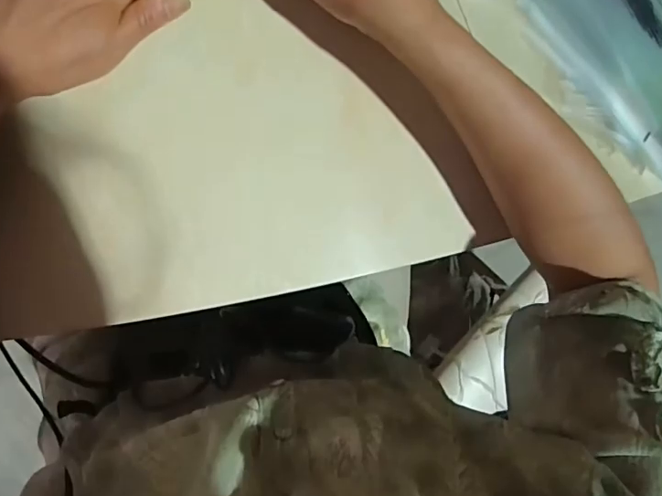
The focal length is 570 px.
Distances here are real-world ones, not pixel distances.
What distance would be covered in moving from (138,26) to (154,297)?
0.160 m

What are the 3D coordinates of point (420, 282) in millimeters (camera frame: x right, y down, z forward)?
(201, 77, 1239)

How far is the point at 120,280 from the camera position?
12.37 inches

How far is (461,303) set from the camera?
1.275m

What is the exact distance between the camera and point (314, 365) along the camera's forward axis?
398 millimetres

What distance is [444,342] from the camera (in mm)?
1303

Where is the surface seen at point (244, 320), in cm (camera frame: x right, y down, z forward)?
(-6.3, 5.4, 41.1)

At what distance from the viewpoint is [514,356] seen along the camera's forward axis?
0.389 meters

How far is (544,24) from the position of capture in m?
0.400

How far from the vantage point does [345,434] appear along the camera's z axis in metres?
0.315

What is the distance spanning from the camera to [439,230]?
0.380 metres

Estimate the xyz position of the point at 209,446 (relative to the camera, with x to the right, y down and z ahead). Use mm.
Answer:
(-58, 104, 275)

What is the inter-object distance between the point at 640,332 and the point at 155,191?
30.6 cm

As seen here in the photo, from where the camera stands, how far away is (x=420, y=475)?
282 millimetres
